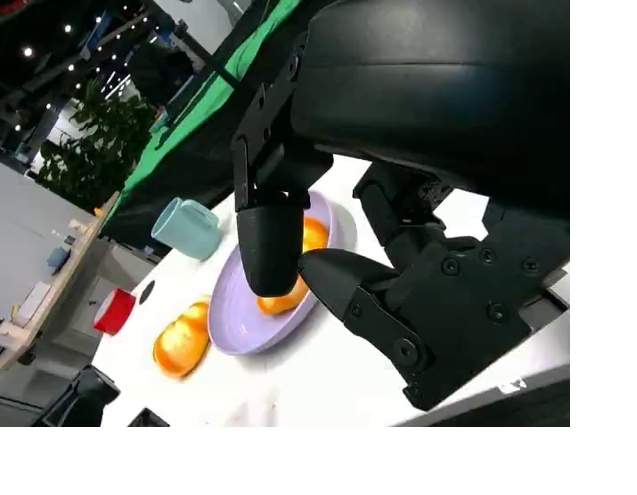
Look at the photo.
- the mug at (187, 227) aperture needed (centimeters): 11.5
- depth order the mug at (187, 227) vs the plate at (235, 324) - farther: mug
